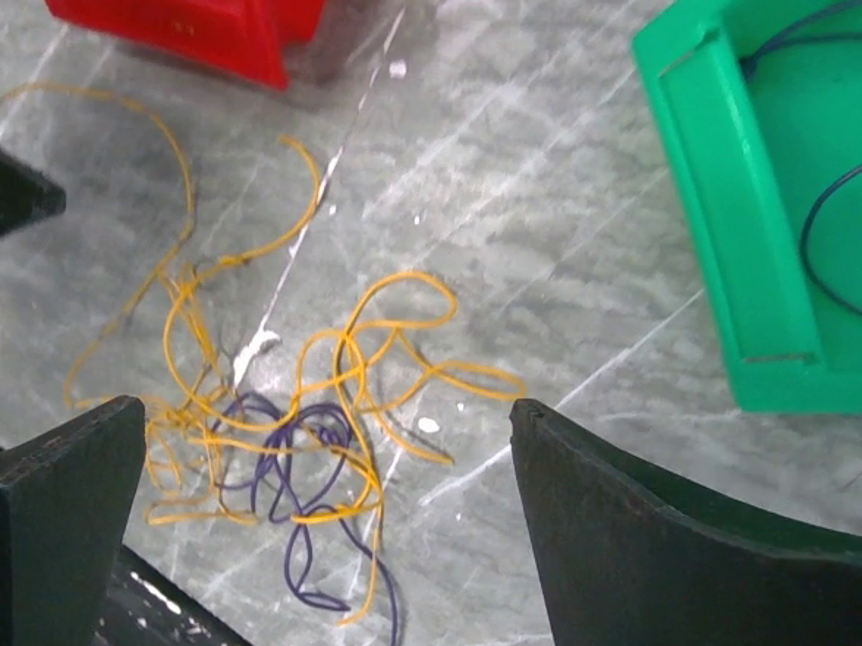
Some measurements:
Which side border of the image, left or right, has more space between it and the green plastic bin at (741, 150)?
left
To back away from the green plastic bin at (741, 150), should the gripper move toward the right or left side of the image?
left
